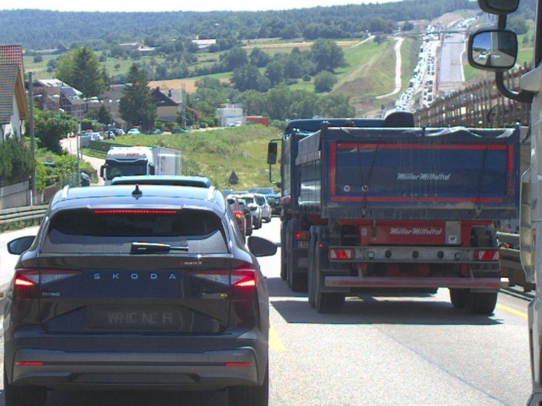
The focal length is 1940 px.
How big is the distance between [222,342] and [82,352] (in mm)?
893

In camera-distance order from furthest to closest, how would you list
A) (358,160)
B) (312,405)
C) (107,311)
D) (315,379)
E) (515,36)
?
(358,160)
(315,379)
(312,405)
(107,311)
(515,36)

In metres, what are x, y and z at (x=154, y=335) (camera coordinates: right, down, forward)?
(-0.74, 0.83, 12.26)

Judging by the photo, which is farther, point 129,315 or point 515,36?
point 129,315

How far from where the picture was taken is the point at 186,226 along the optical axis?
12474 mm

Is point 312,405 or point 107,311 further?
point 312,405

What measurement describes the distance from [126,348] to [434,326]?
11.8 m

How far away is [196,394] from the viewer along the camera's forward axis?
1251 cm

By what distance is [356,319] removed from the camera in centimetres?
2472

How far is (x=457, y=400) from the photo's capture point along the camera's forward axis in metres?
14.8

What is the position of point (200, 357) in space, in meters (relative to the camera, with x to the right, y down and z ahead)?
(-0.45, 0.97, 12.25)

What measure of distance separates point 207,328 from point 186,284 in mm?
313

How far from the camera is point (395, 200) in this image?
24300 mm

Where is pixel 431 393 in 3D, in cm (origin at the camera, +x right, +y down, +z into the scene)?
(127, 150, 1536)

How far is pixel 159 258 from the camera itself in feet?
40.4

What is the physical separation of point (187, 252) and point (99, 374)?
95cm

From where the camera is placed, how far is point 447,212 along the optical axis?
24506mm

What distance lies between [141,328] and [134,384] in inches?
14.7

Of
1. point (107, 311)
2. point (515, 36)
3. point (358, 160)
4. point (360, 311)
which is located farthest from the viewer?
point (360, 311)

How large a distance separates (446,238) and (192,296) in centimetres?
1307

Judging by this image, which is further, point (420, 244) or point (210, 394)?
point (420, 244)

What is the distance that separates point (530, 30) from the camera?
29.2 feet

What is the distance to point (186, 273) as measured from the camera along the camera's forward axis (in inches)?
484
